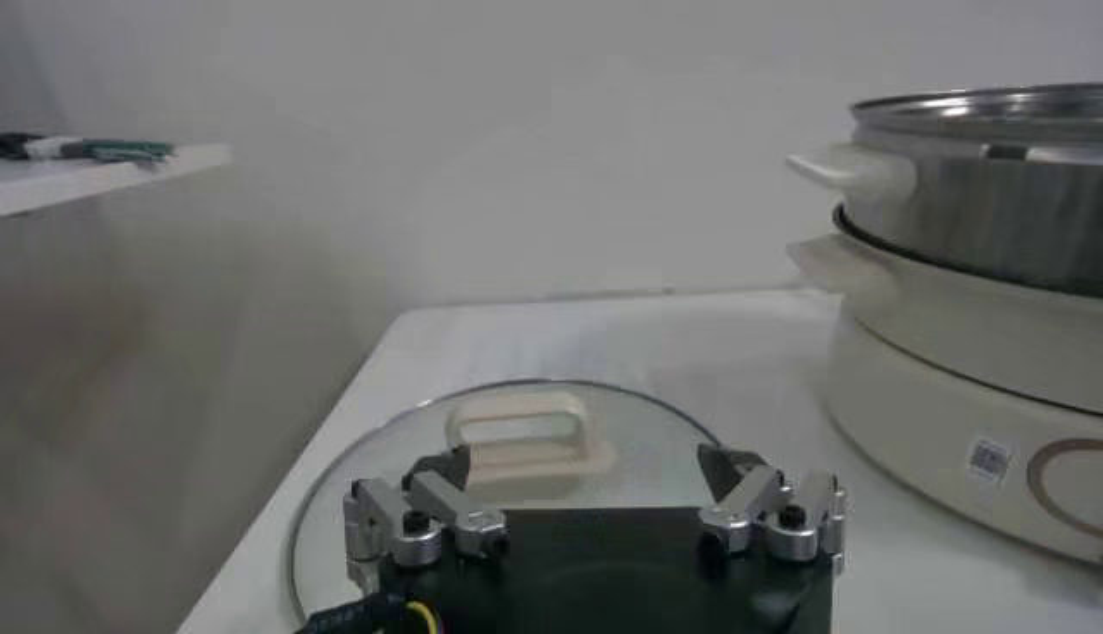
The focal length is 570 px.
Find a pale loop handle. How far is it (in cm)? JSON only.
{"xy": [864, 173], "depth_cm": 29.7}
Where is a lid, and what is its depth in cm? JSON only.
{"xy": [573, 441], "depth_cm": 35.3}
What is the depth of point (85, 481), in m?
0.823
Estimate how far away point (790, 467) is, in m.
0.371
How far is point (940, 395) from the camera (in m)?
0.297
